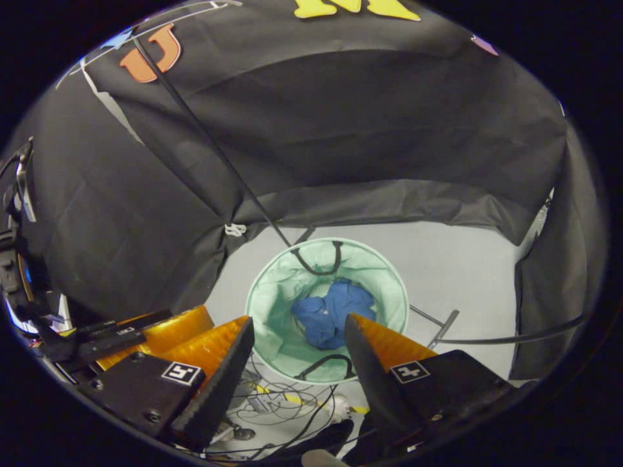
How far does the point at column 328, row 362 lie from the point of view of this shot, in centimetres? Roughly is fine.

Around 29cm.

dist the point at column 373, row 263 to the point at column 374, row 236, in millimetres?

Around 487mm.

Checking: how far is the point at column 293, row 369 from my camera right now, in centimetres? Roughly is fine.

Around 26cm.

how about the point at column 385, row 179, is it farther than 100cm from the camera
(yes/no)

No.

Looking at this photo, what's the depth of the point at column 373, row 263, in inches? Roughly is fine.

Around 14in.

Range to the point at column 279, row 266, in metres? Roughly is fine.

Around 0.38m.

